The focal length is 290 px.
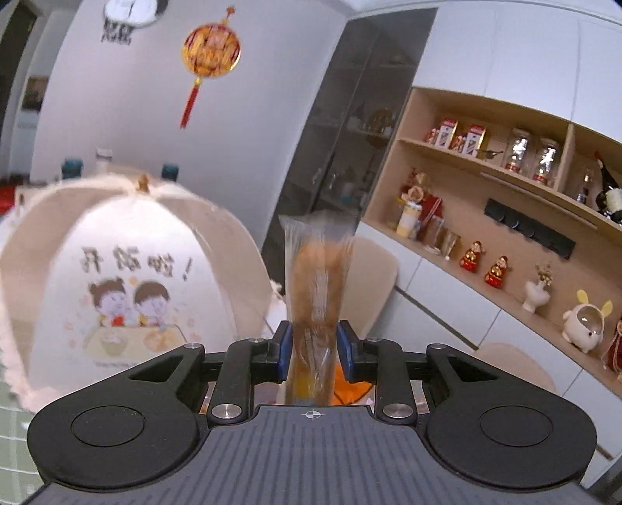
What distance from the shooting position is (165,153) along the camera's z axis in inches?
61.69

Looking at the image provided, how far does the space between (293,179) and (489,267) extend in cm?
139.5

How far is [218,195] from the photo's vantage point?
1899 mm

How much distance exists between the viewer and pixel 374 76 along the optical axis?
1.474m

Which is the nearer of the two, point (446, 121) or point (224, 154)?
point (446, 121)

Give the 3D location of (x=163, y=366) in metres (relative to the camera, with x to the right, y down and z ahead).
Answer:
(-0.047, 0.034, 0.078)

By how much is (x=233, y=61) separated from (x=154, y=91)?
52.5 cm

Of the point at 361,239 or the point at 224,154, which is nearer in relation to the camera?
the point at 361,239

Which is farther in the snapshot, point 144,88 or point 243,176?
point 243,176

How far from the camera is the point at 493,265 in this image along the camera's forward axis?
110.5 centimetres

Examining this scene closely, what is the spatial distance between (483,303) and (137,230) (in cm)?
108.4

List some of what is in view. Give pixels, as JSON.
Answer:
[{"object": "long clear-wrapped cracker pack", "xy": [317, 295]}]

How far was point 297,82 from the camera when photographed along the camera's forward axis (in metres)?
1.768

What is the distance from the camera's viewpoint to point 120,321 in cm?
33.5

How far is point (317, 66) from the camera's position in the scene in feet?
5.822

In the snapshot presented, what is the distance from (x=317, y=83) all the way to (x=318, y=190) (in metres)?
0.849

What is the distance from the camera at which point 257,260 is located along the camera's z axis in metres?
0.713

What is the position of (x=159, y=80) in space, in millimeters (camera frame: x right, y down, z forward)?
(-905, -1045, 1319)
